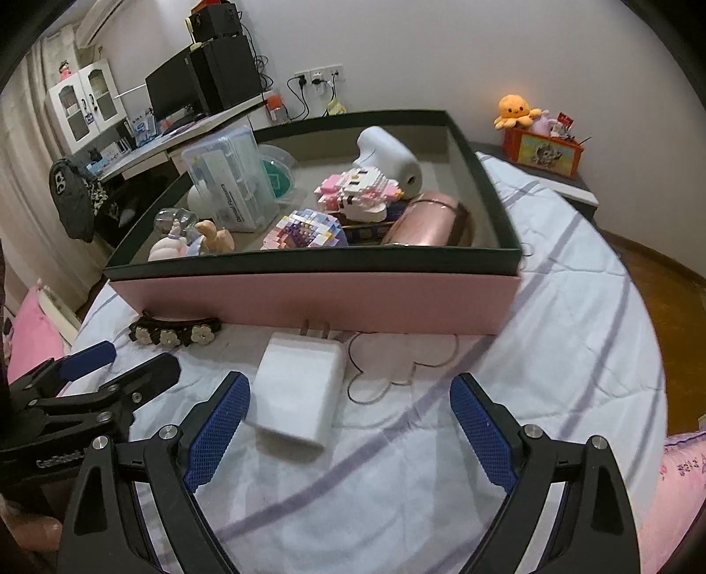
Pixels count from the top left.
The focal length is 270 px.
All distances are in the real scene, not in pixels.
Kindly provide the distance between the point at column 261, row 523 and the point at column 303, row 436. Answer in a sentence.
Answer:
Going straight from the point at column 261, row 523 to the point at column 303, row 436 covers 52 millimetres.
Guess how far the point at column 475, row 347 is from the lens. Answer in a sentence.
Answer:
The point at column 475, row 347 sits 129 millimetres from the camera.
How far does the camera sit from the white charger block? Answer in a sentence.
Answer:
From where the picture was taken, the white charger block is about 113 millimetres away.
